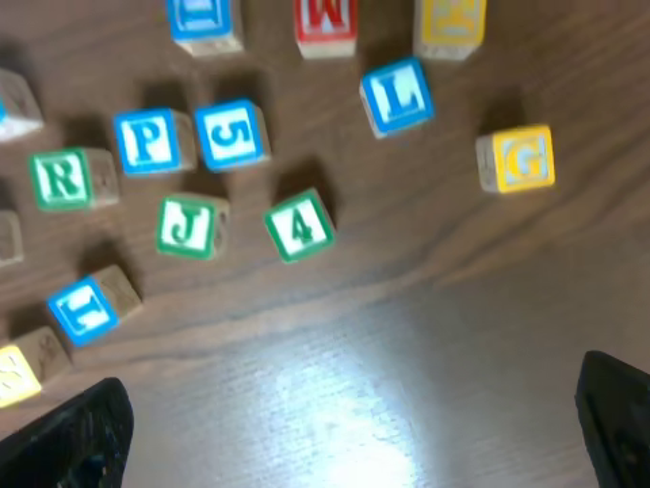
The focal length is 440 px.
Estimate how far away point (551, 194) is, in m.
0.259
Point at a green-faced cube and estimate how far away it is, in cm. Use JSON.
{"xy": [297, 218], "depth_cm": 23.1}
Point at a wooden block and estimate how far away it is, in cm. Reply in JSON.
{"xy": [513, 151], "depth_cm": 22.4}
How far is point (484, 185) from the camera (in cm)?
25.3
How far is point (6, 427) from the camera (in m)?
0.285
